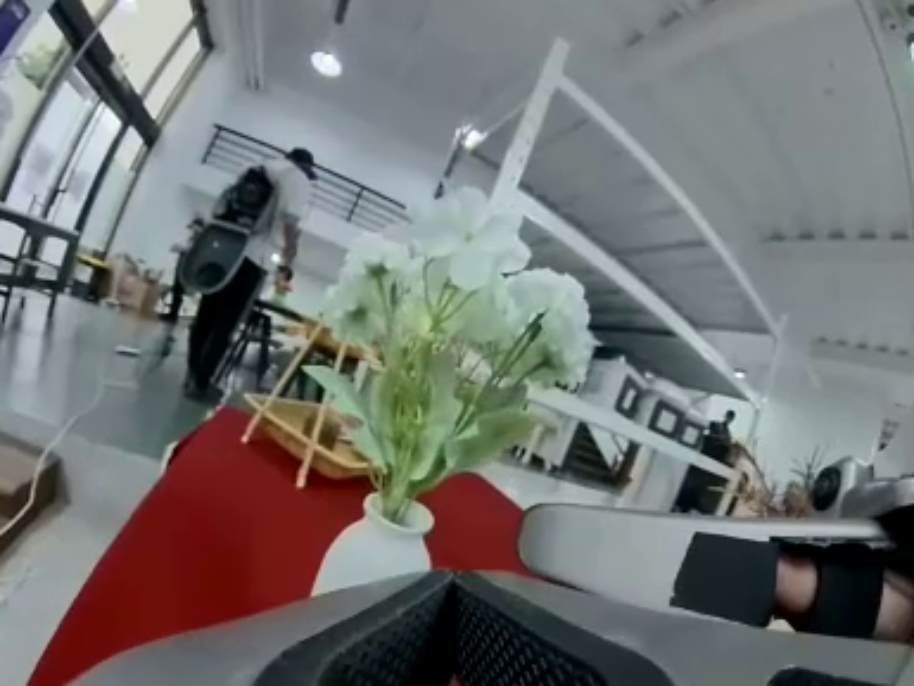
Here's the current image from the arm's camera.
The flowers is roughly 124mm across.
